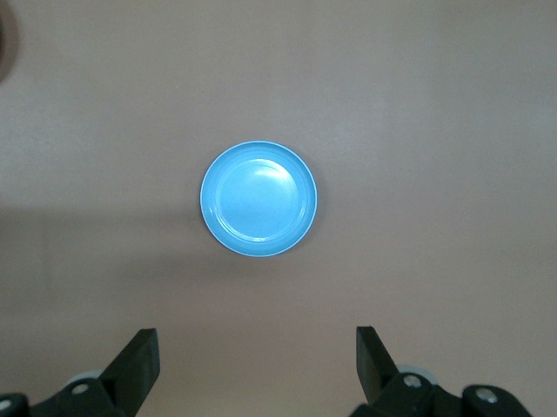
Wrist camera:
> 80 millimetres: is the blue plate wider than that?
yep
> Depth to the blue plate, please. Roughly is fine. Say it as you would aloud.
five hundred eighty-four millimetres
